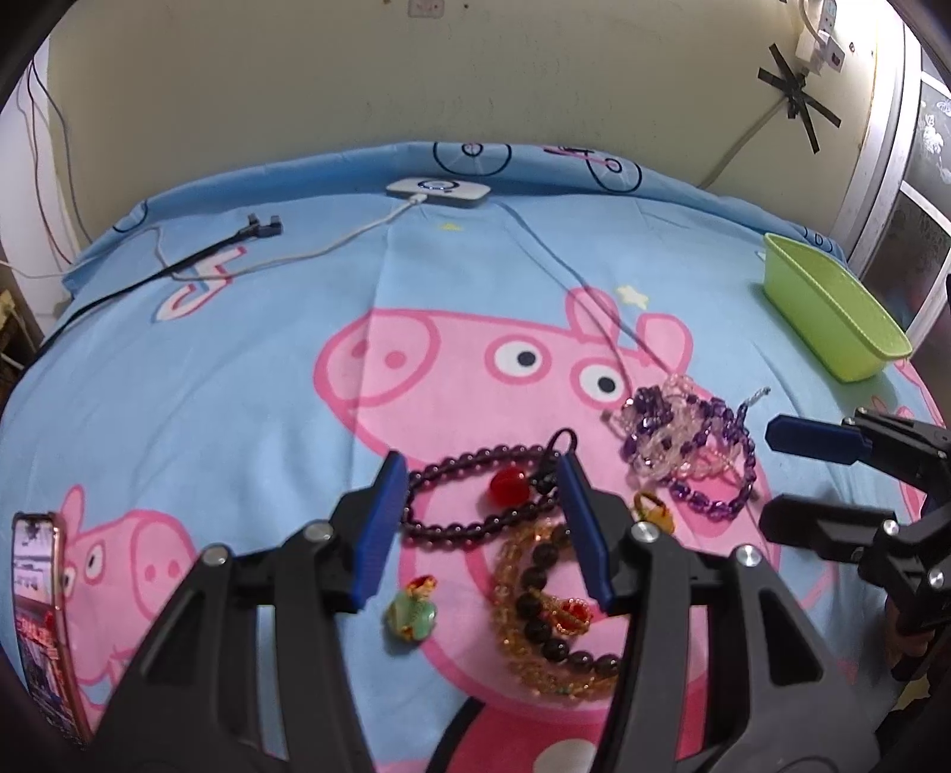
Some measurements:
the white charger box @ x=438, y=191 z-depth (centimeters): 31.4
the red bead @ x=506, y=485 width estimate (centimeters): 1.6
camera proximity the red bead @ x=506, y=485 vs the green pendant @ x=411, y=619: green pendant
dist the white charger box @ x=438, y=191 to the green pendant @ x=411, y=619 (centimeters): 33.4
